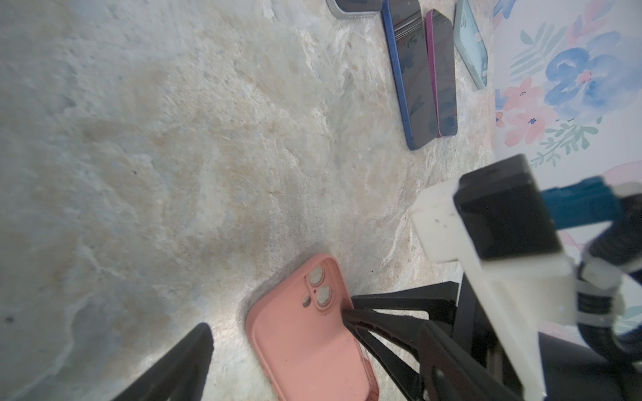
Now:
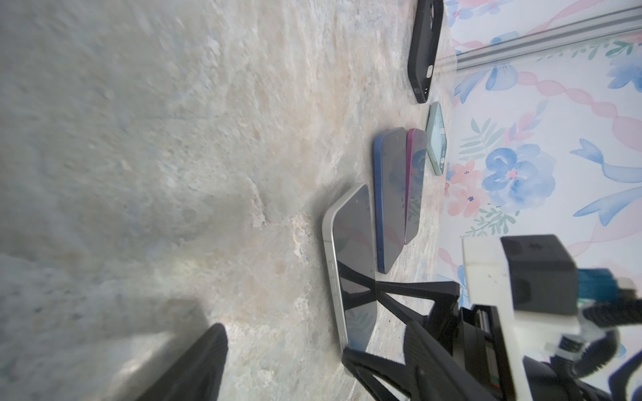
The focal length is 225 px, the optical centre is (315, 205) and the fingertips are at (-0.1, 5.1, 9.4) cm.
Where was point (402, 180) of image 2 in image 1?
[422, 56]
